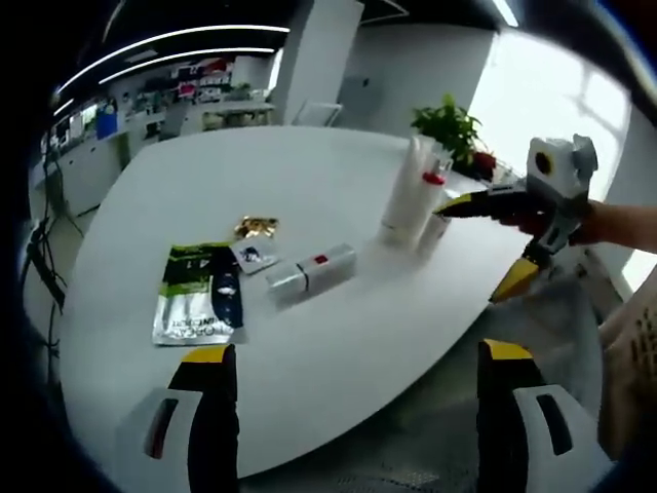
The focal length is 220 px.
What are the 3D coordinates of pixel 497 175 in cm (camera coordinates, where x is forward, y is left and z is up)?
(128.8, -111.1, 58.6)

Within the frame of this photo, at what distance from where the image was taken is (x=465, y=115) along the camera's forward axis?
82.0 cm

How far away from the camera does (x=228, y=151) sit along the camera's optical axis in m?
0.564

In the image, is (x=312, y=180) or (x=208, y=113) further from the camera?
(x=208, y=113)

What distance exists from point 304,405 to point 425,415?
0.400ft

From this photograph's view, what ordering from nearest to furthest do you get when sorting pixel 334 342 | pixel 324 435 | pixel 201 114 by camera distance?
1. pixel 324 435
2. pixel 334 342
3. pixel 201 114

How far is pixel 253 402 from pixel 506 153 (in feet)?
8.055

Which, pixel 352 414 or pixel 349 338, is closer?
pixel 352 414

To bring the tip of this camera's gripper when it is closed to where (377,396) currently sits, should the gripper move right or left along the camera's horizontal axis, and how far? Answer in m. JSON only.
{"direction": "right", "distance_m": 0.029}

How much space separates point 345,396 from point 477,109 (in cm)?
255.1

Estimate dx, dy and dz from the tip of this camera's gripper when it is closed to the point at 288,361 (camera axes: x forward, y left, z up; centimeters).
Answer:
(6.3, 5.7, -5.5)

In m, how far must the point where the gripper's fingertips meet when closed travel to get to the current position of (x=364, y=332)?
0.116

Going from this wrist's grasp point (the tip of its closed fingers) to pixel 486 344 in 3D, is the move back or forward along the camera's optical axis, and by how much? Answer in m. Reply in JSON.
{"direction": "back", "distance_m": 0.032}

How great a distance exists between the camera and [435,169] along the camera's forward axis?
30.8 centimetres

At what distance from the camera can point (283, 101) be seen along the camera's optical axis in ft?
6.755

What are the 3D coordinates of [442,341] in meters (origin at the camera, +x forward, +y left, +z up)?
(0.241, -0.117, -0.112)

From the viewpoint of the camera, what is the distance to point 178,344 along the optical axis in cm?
15.7

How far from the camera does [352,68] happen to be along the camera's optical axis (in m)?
2.380

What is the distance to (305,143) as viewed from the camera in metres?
0.757

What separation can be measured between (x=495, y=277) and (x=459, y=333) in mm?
195

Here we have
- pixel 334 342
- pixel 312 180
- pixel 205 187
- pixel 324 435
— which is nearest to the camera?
pixel 324 435

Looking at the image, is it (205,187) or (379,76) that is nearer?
(205,187)

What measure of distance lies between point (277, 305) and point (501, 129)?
2423mm

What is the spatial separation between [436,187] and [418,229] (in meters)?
0.084

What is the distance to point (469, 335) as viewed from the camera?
25.6cm

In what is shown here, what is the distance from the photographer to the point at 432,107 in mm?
1974

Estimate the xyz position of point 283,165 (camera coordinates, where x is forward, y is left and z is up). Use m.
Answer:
(0.535, 0.179, 0.235)
